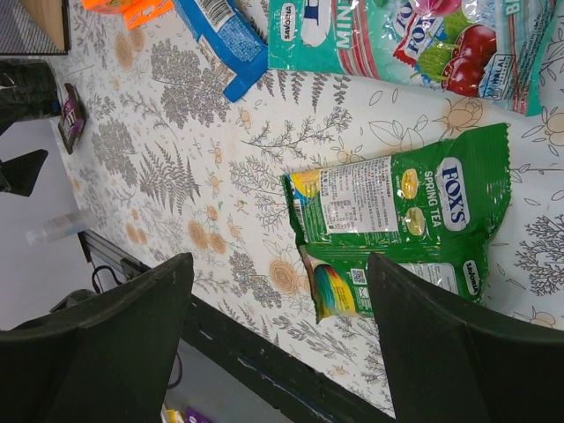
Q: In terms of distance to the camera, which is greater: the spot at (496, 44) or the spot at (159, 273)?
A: The spot at (496, 44)
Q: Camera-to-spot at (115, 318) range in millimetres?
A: 81 millimetres
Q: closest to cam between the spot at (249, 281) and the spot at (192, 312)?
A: The spot at (249, 281)
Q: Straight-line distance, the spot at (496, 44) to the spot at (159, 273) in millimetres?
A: 175 millimetres
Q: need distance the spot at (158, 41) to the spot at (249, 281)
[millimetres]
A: 278 millimetres
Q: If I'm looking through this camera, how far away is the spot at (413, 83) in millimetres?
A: 193 millimetres
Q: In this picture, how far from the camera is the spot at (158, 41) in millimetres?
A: 359 millimetres
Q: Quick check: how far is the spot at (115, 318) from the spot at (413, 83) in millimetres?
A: 188 millimetres
